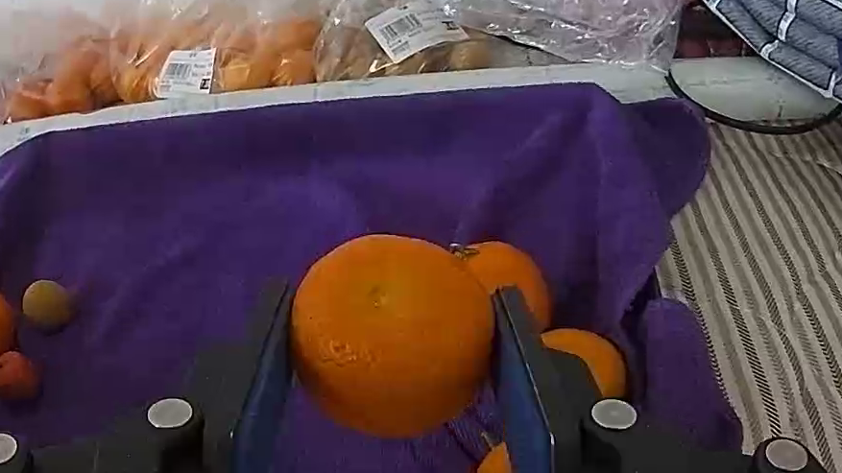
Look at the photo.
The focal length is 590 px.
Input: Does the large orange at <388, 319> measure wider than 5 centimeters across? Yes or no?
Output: No
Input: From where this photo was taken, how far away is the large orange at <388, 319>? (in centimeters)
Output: 10.1 centimeters
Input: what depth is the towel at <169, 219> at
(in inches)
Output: 11.3 inches
